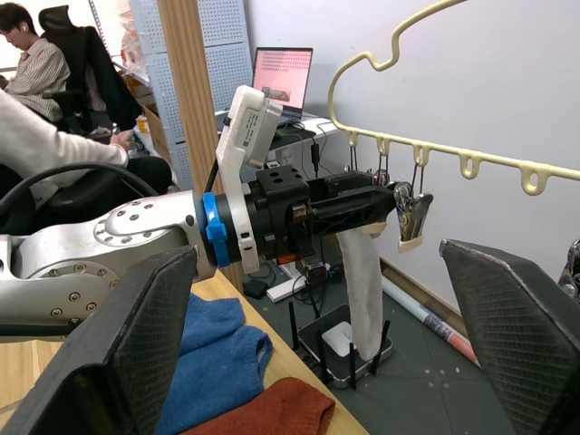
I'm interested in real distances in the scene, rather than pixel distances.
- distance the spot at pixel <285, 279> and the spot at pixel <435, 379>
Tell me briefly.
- approx 60.1 cm
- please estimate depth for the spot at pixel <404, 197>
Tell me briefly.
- Depth: 24.2 cm.
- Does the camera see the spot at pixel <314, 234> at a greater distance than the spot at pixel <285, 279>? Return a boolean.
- false
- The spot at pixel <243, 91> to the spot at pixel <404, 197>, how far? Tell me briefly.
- Around 12.6 cm.
